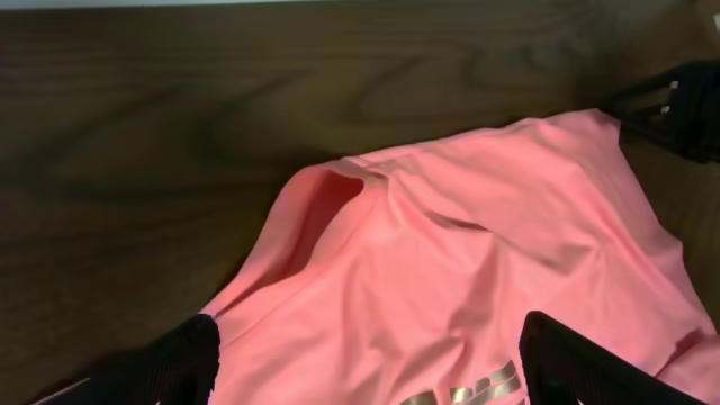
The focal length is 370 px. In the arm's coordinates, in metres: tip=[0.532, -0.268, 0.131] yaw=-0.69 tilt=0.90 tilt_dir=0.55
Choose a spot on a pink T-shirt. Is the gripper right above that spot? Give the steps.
Pink T-shirt: pixel (431, 237)
Where the gripper would land: (273, 340)
Error right in the image ≈ 0.105 m
Error up in the image ≈ 0.071 m
Image right, in the arm's axes = (cos(yaw), sin(yaw)) = (cos(-0.69), sin(-0.69)) = (0.771, -0.637)
Image up, in the arm's axes = (-sin(yaw), cos(yaw)) = (0.637, 0.771)
Move = error right × image right + error up × image up = 0.105 × (0.771, -0.637) + 0.071 × (0.637, 0.771) = (0.126, -0.012) m
Target = tip + move = (0.532, -0.268) + (0.126, -0.012) = (0.658, -0.280) m
Distance to move = √(0.126² + (-0.012)²) = 0.127 m
Lined up (within 0.02 m)? 0.127 ≥ 0.02, so no
